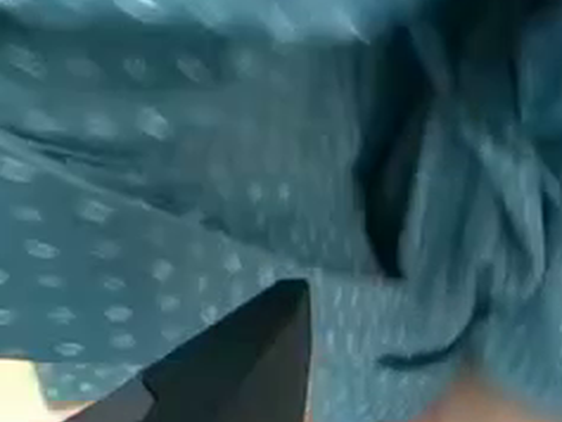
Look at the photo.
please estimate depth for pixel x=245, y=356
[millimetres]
82 mm
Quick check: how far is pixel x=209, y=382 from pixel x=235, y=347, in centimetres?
0.9 cm
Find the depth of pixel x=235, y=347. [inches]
3.3 in
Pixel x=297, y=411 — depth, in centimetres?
9.8 cm
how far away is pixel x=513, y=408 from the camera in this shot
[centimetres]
32.3 cm
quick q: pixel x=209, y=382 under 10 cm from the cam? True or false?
True
